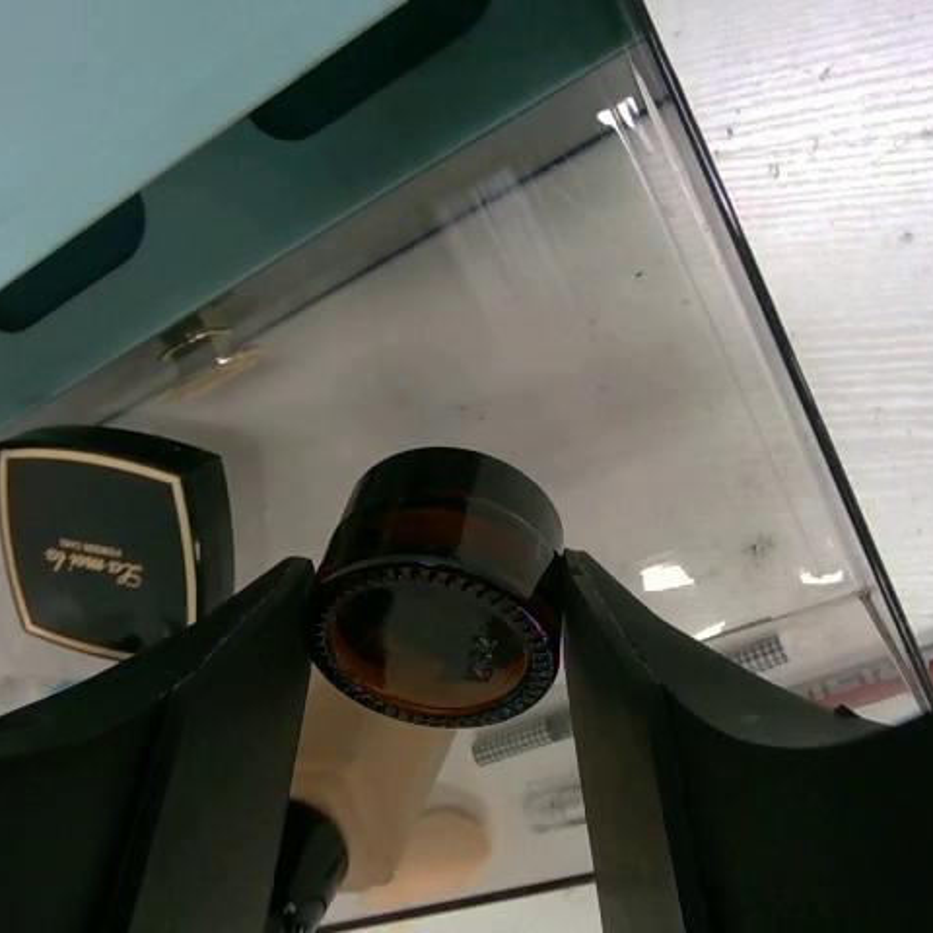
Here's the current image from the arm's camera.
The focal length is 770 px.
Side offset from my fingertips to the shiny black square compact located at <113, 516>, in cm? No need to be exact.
9 cm left
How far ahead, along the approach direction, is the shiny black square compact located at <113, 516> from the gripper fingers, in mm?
Approx. 44 mm
